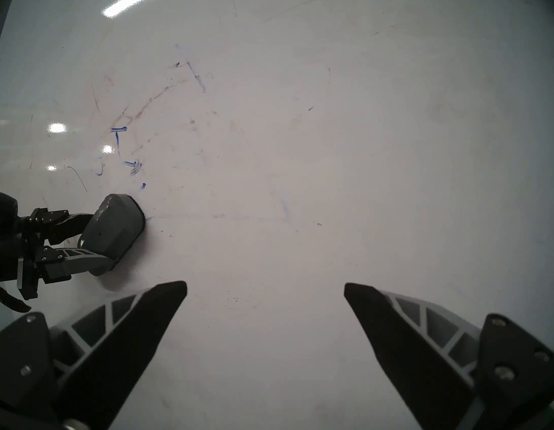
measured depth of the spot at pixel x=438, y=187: 19.0 cm
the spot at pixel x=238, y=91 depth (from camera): 22.3 cm
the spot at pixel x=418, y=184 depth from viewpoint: 19.3 cm
